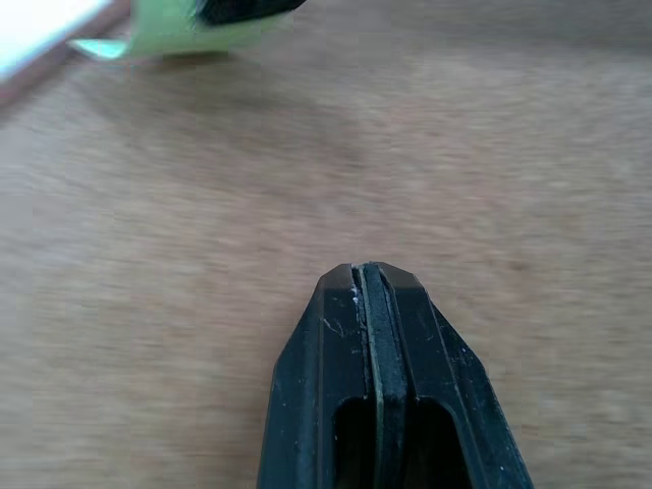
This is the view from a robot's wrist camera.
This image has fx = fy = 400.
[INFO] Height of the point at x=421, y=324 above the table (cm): 3.7
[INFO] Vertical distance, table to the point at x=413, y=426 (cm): 3.7
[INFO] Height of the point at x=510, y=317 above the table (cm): 0.0
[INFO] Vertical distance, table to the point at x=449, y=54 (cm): 0.0
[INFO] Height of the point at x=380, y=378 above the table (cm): 3.9
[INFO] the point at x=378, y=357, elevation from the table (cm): 3.8
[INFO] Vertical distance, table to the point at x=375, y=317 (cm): 3.5
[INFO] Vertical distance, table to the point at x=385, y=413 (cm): 3.8
